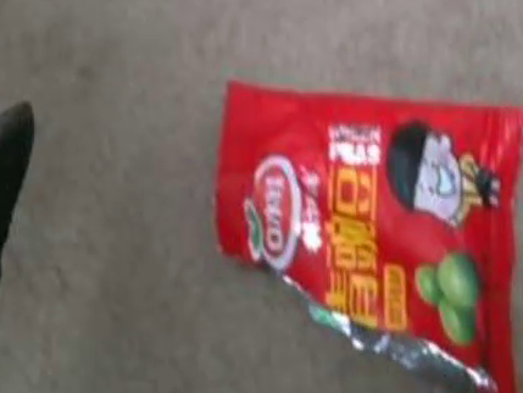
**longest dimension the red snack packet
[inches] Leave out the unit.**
3

